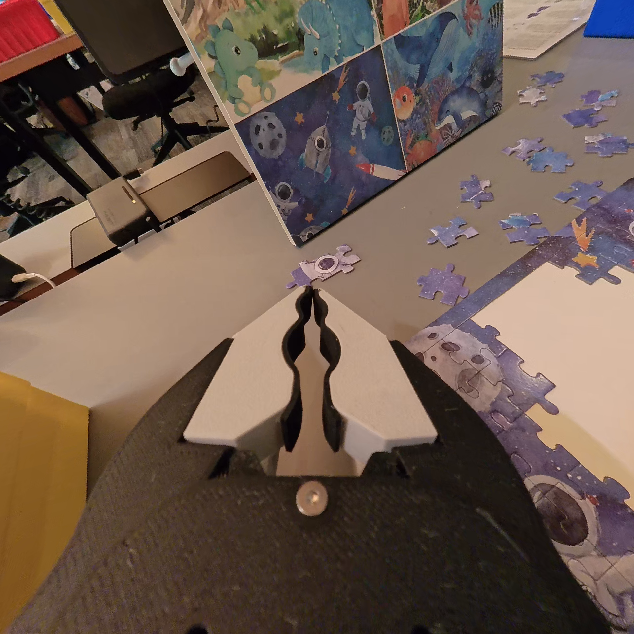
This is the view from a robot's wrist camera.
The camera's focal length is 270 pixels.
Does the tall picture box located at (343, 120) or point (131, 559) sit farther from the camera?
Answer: The tall picture box located at (343, 120).
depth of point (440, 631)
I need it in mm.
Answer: About 37 mm.
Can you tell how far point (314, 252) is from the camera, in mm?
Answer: About 265 mm.
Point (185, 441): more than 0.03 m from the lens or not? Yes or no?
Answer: Yes.
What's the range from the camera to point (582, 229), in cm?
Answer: About 22 cm.
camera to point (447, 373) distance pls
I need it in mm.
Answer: About 180 mm.
